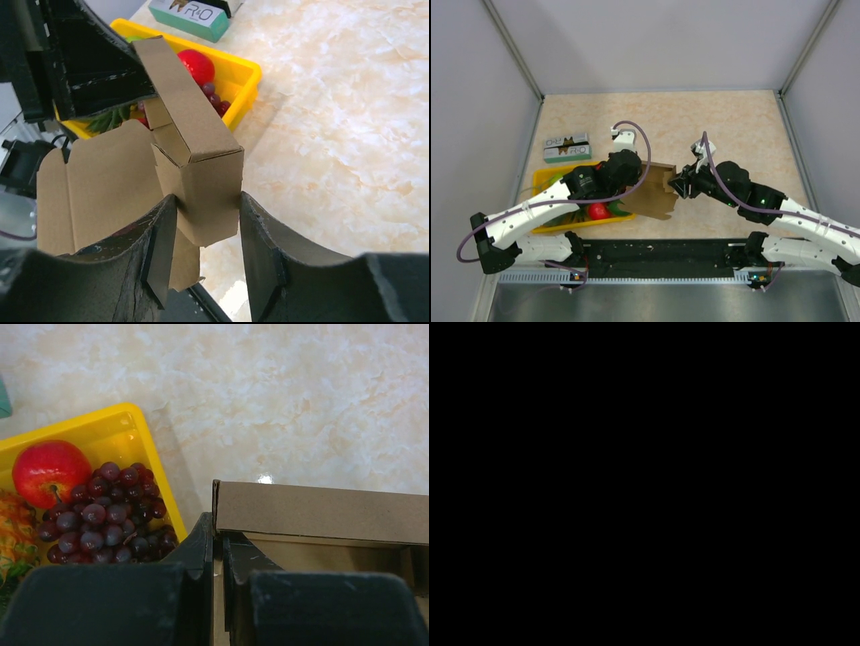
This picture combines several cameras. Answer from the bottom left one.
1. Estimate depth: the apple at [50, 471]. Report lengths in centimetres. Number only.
26.5
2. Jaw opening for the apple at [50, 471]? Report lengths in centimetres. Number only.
7.4
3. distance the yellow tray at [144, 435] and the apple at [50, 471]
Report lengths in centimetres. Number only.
10.4
